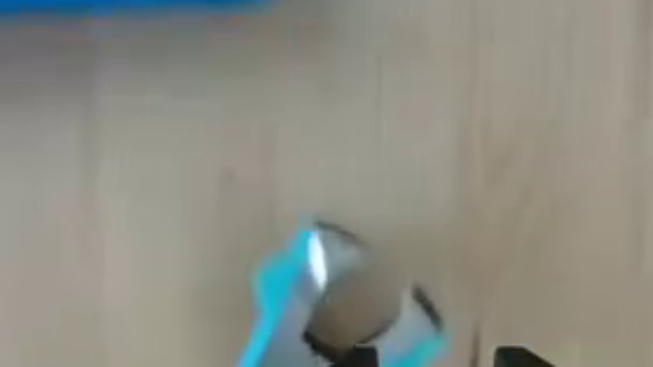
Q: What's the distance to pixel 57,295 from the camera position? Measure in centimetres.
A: Approx. 20.6cm.
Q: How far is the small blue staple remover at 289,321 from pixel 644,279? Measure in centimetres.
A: Approx. 9.2cm.
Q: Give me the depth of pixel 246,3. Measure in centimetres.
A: Approx. 20.0cm.
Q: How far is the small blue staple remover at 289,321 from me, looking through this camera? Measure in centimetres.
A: Approx. 19.8cm.
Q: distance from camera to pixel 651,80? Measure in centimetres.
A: Approx. 18.8cm.
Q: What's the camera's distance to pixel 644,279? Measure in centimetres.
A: Approx. 18.8cm.
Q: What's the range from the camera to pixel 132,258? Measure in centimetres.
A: Approx. 20.4cm.
